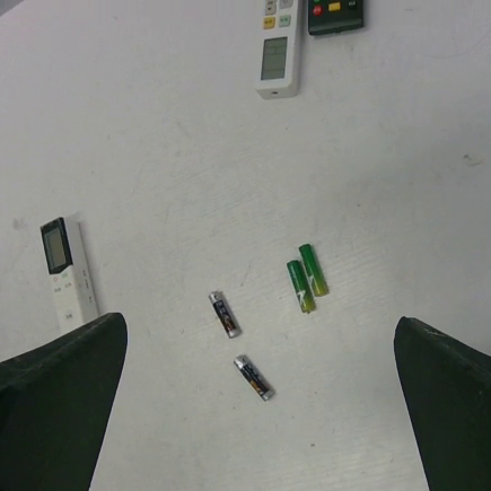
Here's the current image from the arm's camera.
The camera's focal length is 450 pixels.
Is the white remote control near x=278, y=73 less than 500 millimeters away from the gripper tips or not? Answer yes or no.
Yes.
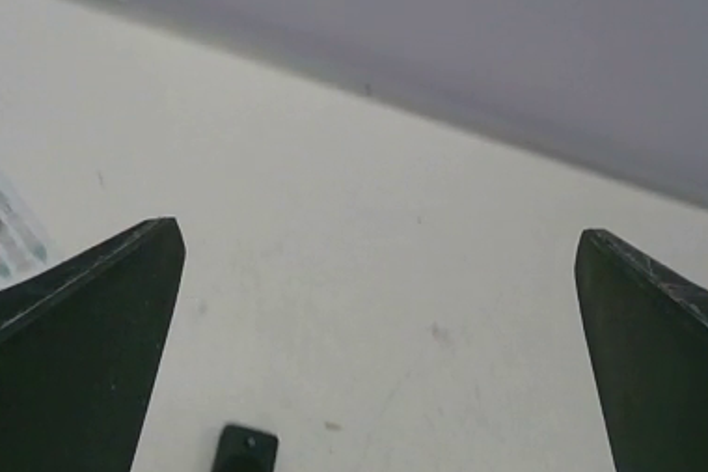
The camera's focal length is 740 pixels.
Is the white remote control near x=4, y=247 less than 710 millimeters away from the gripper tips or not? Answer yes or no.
Yes.
